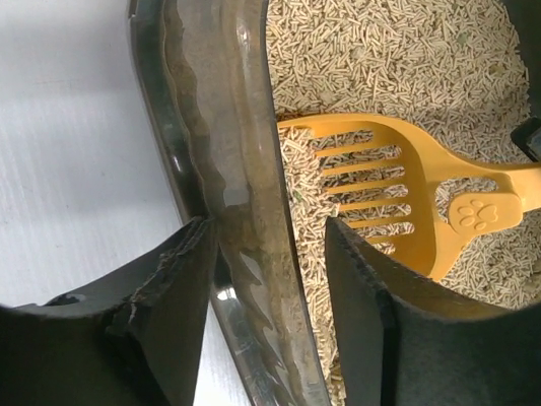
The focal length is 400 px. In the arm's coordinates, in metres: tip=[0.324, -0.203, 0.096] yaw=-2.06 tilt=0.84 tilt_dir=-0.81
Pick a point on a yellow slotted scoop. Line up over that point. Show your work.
Yellow slotted scoop: at (528, 187)
Going straight down, the gripper lands at: (268, 224)
Offset right in the image ≈ 0.103 m
Offset up in the image ≈ 0.013 m
Image right, in the arm's axes = (cos(yaw), sin(yaw)) = (cos(-2.06), sin(-2.06)) = (-0.470, -0.883)
Image up, in the arm's axes = (-sin(yaw), cos(yaw)) = (0.883, -0.470)
Move = offset right × image right + offset up × image up = 0.103 × (-0.470, -0.883) + 0.013 × (0.883, -0.470) = (-0.037, -0.097) m
Goal = tip + move = (0.324, -0.203) + (-0.037, -0.097) = (0.287, -0.300) m
Distance to move = √((-0.037)² + (-0.097)²) = 0.104 m
Lined up already (within 0.02 m)? 0.104 ≥ 0.02, so no
